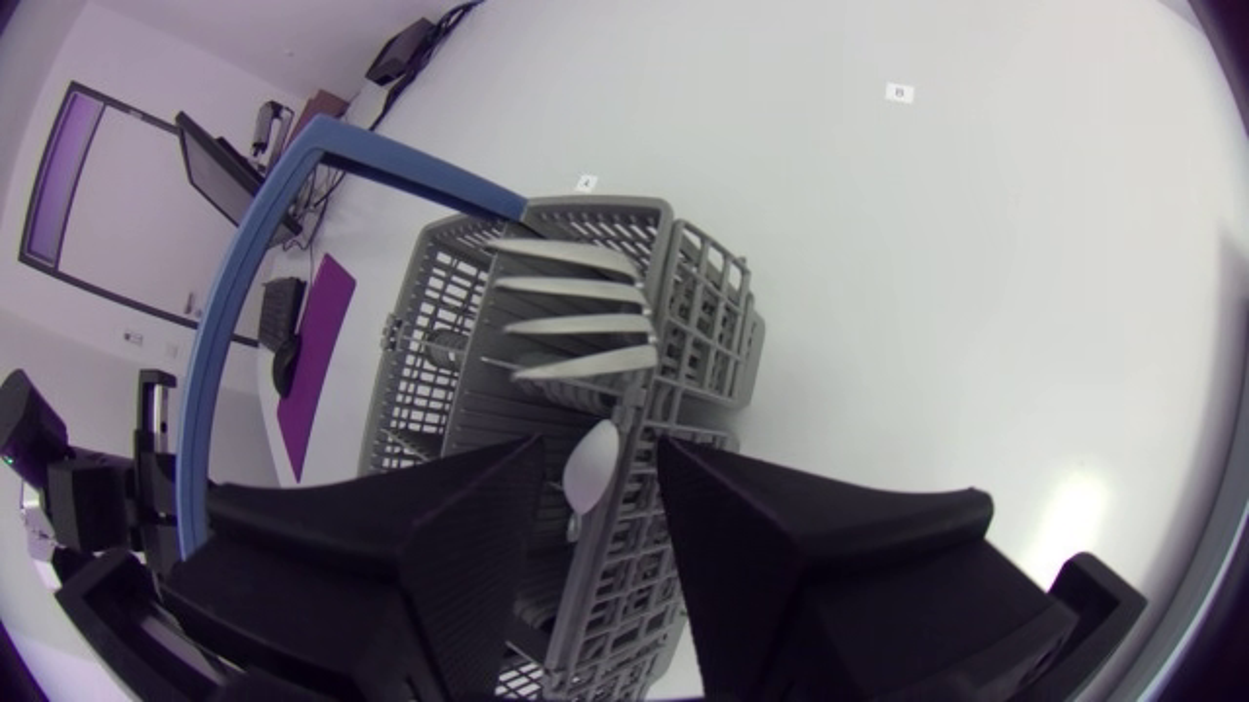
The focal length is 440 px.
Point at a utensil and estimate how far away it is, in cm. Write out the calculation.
Location: (592, 478)
Edge pixels: (569, 460), (611, 481)
Size in pixels = √((611 - 569)² + (481 - 460)²) = 47 px
Physical size ≈ 1.3 cm
Distance from the camera = focal length × physical size / size in pixels = 440 × 1.3 / 47 = 12.2 cm
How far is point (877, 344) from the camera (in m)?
0.183
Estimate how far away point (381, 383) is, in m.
0.208
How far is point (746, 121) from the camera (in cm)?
25.7
